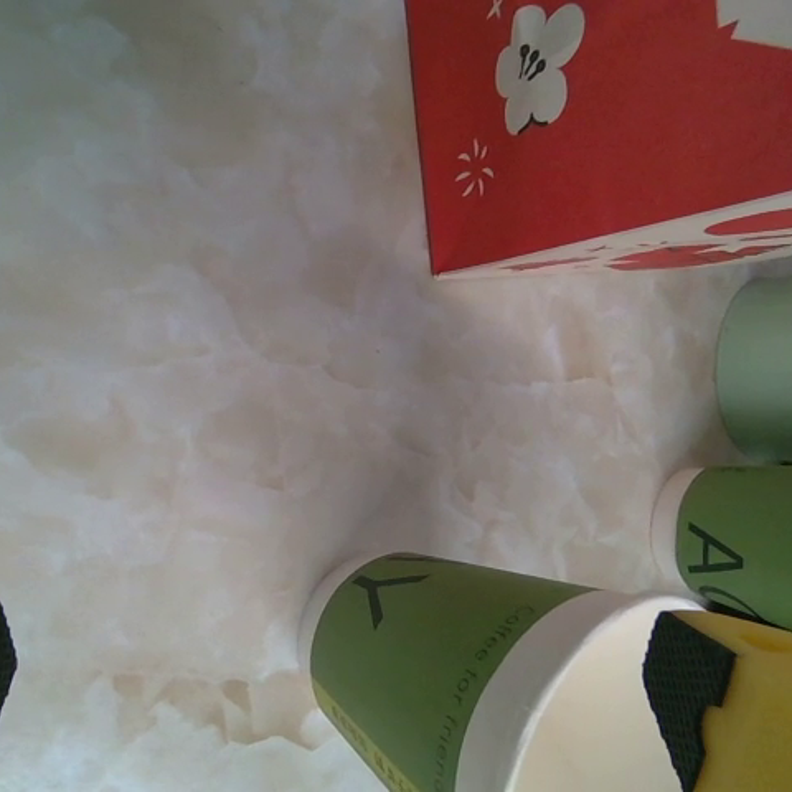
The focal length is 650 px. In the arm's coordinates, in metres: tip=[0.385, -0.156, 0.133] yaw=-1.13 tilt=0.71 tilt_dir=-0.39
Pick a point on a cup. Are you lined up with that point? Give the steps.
Cup: pixel (469, 677)
Spot straight below the gripper: (117, 514)
Offset right in the image ≈ 0.057 m
Offset up in the image ≈ -0.029 m
Image right, in the arm's axes = (cos(yaw), sin(yaw)) = (cos(-1.13), sin(-1.13)) = (0.427, -0.904)
Image up, in the arm's axes = (-sin(yaw), cos(yaw)) = (0.904, 0.427)
Move = offset right * image right + offset up * image up = 0.057 * (0.427, -0.904) + (-0.029) * (0.904, 0.427) = (-0.002, -0.064) m
New position = tip + move = (0.385, -0.156) + (-0.002, -0.064) = (0.383, -0.220) m
Distance to move = sqrt((-0.002)^2 + (-0.064)^2) = 0.064 m
Lined up (within 0.02 m)? 0.064 >= 0.02, so no
